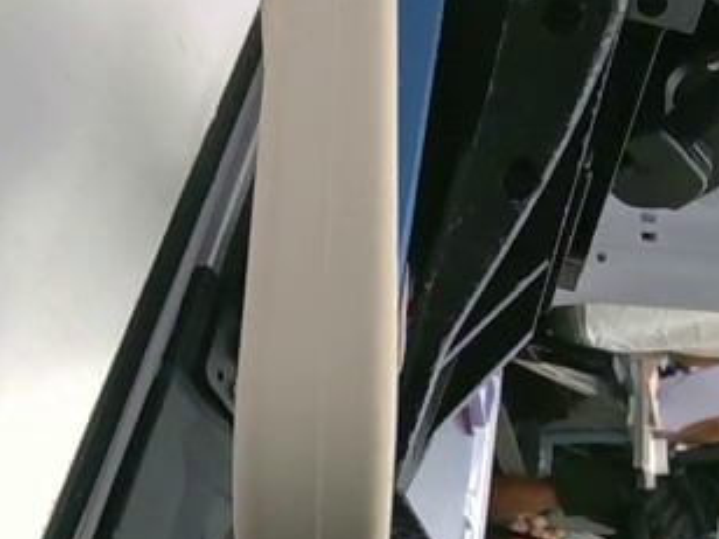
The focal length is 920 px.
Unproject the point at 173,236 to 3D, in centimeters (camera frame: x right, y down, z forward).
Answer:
(-9.1, -1.5, 45.5)

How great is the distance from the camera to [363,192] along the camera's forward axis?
0.084 meters

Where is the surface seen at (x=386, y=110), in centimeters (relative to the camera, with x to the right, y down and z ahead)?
(0.2, -1.5, 8.9)

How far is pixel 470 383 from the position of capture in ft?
0.784

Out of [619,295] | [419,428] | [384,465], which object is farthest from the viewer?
[619,295]

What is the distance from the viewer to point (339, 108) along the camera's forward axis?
0.089 meters

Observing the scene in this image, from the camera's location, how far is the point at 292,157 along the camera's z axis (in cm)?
8.6

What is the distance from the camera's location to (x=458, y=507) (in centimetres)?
88.8

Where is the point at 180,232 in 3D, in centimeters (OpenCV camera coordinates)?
(-8.9, -1.8, 46.3)

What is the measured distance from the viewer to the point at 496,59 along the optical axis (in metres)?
0.201

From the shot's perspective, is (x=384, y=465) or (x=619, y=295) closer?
(x=384, y=465)

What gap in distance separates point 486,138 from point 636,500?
3.234m

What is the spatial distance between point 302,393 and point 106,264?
341 millimetres

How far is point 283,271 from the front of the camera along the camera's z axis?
0.081 m

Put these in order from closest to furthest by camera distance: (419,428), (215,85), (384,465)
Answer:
(384,465) < (419,428) < (215,85)

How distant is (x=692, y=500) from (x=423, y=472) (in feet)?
8.721

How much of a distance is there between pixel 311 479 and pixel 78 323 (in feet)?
1.064

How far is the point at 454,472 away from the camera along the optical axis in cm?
87.9

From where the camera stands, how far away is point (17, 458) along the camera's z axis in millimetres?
333

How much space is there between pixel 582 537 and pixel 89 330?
3.264m

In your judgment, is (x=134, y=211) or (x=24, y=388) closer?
(x=24, y=388)

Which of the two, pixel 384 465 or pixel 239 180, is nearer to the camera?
pixel 384 465

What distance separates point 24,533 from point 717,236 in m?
0.336
